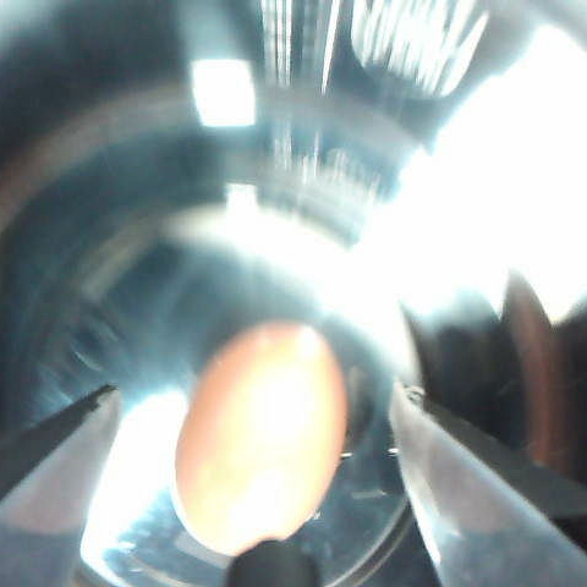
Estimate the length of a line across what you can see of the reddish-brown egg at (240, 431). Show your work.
Real size ≈ 4.8 cm
Edges: (187, 413), (337, 465)
Size in pixels = √((337 - 187)² + (465 - 413)²) = 159 px
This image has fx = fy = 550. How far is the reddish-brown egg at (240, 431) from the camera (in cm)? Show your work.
Distance = focal length × real size / size in pixels = 550 × 4.8 / 159 = 16.6 cm
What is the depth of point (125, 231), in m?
0.186
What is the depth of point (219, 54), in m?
0.151
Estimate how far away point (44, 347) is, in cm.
18.4
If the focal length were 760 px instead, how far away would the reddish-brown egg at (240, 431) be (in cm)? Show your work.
Distance = focal length × real size / size in pixels = 760 × 4.8 / 159 = 22.9 cm
